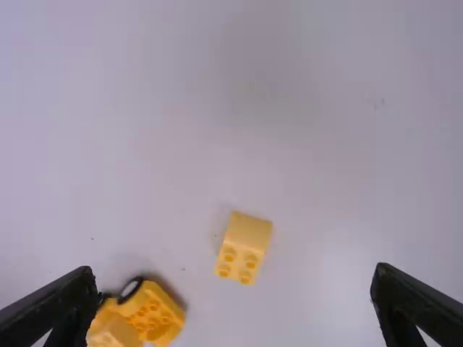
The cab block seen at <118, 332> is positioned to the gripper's left.
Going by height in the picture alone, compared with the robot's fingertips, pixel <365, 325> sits lower.
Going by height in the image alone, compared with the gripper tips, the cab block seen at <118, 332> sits lower.
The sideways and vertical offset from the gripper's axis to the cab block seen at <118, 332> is 9.9 cm to the left and 15.2 cm down.
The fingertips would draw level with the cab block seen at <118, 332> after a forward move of 8.8 cm.
